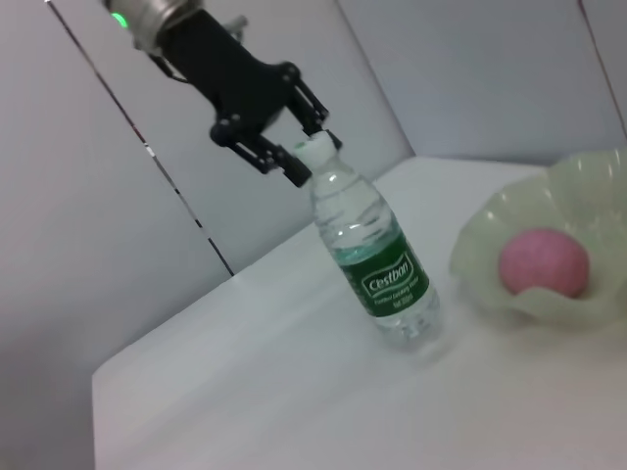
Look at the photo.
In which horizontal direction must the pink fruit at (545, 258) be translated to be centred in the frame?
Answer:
left
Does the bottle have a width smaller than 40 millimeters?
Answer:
no
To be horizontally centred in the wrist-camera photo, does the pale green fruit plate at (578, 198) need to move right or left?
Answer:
left
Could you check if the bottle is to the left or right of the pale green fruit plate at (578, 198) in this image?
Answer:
left
